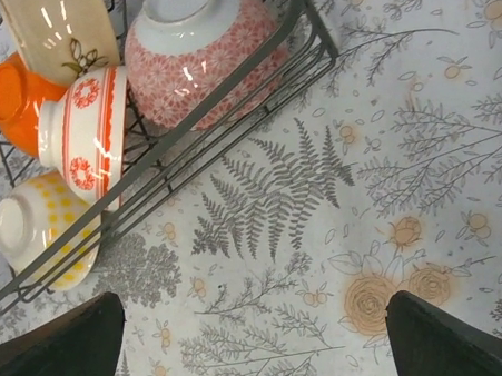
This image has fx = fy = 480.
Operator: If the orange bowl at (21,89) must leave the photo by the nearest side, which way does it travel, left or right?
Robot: Left
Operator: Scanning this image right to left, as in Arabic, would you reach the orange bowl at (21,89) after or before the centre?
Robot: After
